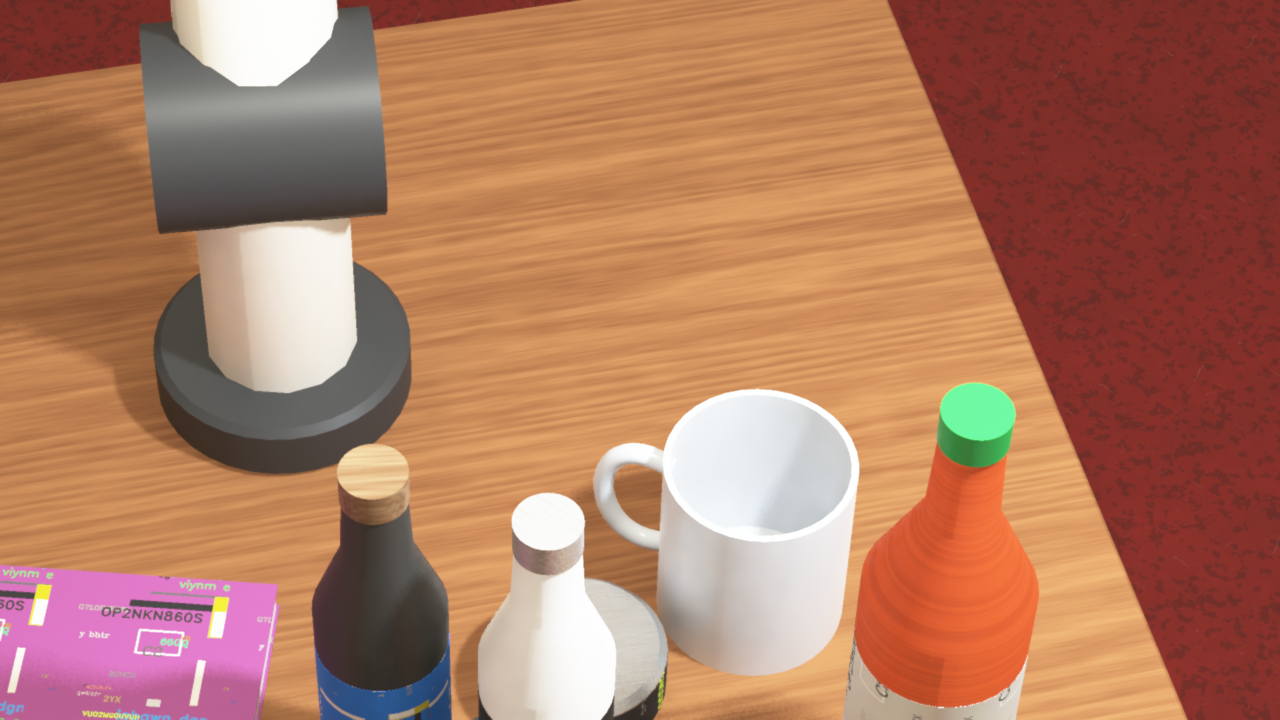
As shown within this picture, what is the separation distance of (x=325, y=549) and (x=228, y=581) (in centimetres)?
5.8

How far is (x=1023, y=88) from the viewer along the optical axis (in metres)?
2.836

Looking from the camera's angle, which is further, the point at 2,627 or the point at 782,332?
the point at 782,332

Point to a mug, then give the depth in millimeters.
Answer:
[754,491], 1639 millimeters

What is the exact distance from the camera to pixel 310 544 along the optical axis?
1.650 meters

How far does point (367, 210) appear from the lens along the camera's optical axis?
5.142ft

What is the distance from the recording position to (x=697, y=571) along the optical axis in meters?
1.559

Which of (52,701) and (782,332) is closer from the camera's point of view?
(52,701)

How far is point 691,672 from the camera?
160.5 cm

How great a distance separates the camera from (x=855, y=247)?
1.793 meters

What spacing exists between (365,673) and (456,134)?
476 millimetres

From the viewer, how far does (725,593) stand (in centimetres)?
155.9

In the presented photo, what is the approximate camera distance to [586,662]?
4.649 ft

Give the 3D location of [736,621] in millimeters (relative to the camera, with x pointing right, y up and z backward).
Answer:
(46, -124, -1573)

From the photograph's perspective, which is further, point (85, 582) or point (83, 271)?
point (83, 271)

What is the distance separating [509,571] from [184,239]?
285mm

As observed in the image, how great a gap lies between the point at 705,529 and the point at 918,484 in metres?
0.191

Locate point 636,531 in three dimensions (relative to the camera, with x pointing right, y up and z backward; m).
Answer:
(-0.002, -0.084, -1.623)
